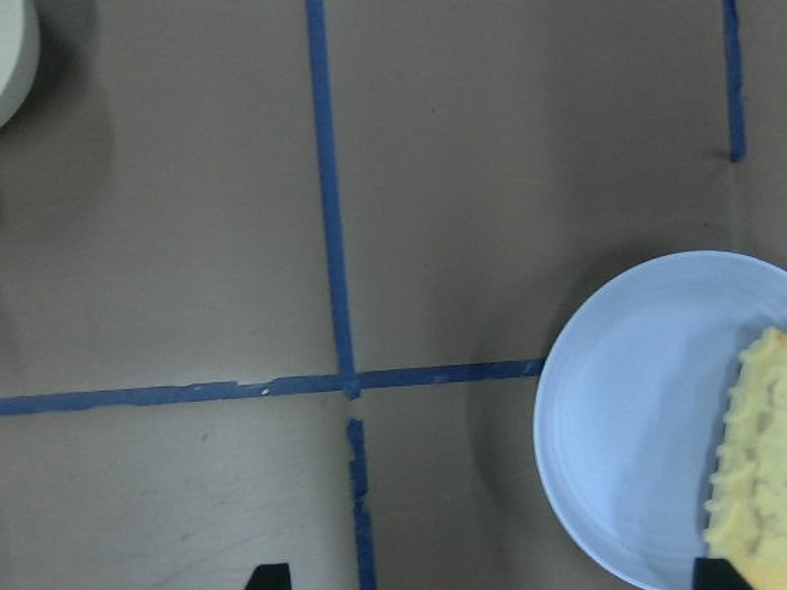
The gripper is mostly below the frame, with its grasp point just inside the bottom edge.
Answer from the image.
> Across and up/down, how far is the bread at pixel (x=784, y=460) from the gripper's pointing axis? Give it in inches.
7.4 to the right, 1.3 down
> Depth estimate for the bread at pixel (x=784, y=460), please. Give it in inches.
14.8
